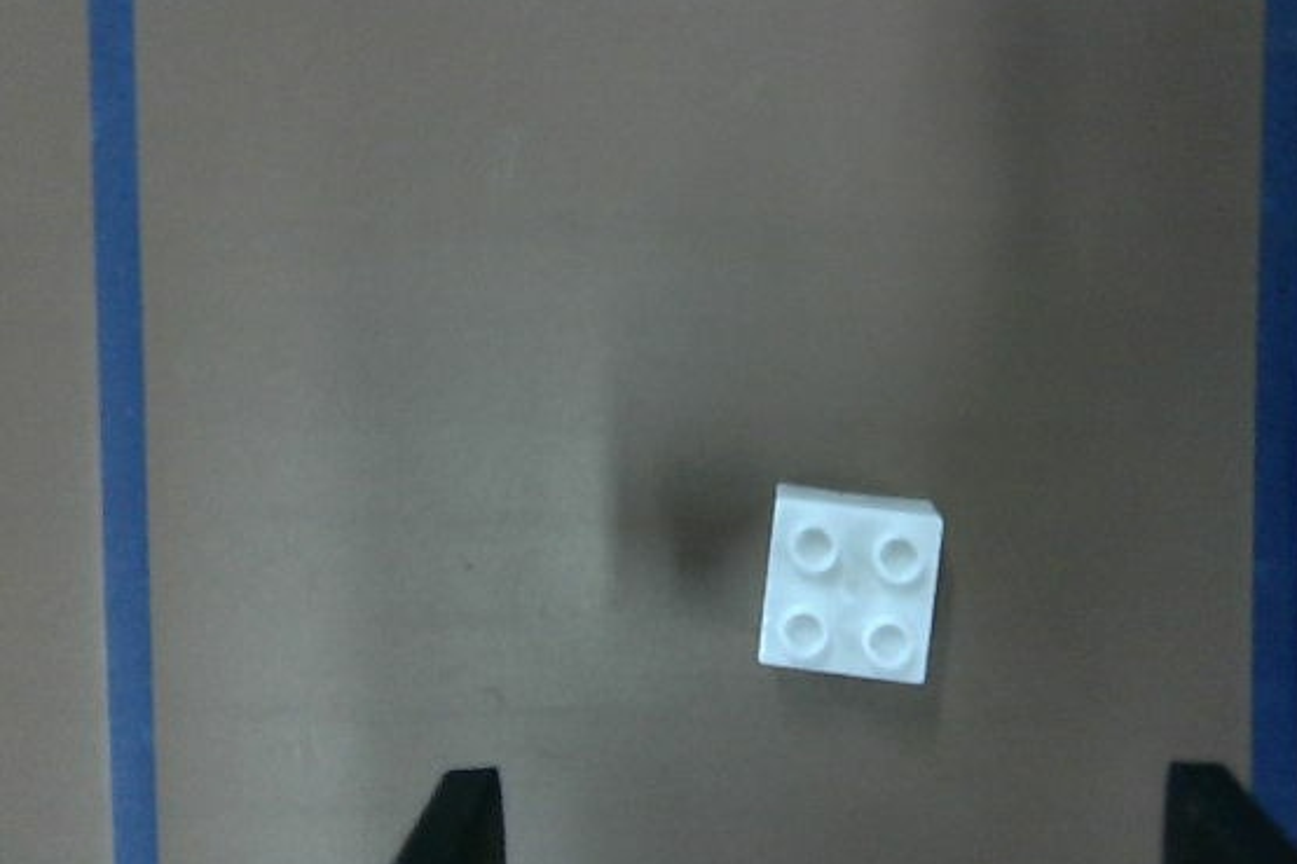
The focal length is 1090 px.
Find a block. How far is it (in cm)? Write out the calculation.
Location: (851, 581)
Edges: (840, 673), (861, 494)
Span in the image = √((861 - 840)² + (673 - 494)²) = 180 px
Physical span ≈ 3.4 cm
Distance from the camera = focal length · physical span / span in the image = 1090 · 3.4 / 180 = 20.6 cm
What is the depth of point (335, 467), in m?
0.224
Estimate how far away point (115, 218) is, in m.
0.223
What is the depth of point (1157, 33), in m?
0.211
